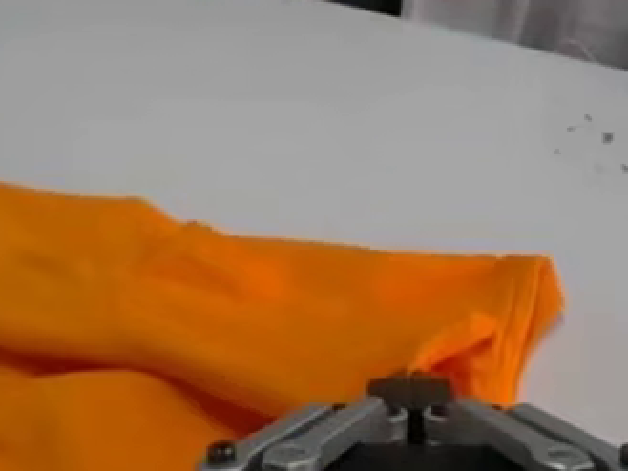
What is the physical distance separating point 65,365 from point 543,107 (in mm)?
391

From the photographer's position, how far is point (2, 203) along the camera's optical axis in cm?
32.3

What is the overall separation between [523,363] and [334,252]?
10.2cm

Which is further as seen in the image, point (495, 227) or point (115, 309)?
point (495, 227)

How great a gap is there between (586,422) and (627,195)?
19.8cm

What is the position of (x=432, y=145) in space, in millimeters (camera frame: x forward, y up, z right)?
(424, 61, 82)

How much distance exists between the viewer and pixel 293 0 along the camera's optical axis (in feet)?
2.010

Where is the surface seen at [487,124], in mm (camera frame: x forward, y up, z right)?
(453, 82, 129)

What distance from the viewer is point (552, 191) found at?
39.1 centimetres

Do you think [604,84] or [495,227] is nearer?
[495,227]

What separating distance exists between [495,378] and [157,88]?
1.036 feet

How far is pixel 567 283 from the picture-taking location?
1.060ft

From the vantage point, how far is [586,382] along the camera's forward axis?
0.271 meters

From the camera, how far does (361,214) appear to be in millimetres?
357

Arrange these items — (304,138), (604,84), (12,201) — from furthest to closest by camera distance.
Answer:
1. (604,84)
2. (304,138)
3. (12,201)

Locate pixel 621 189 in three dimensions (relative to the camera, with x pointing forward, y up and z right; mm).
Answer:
(400, 31, 206)

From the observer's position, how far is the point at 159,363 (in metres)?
0.254

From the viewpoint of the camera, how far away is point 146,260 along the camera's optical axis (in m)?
0.299

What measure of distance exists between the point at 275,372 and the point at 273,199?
0.414ft

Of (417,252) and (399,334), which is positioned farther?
(417,252)

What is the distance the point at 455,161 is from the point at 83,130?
0.776 ft

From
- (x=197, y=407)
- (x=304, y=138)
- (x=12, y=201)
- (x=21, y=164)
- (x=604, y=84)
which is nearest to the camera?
(x=197, y=407)

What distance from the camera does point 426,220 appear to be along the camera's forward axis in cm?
35.6
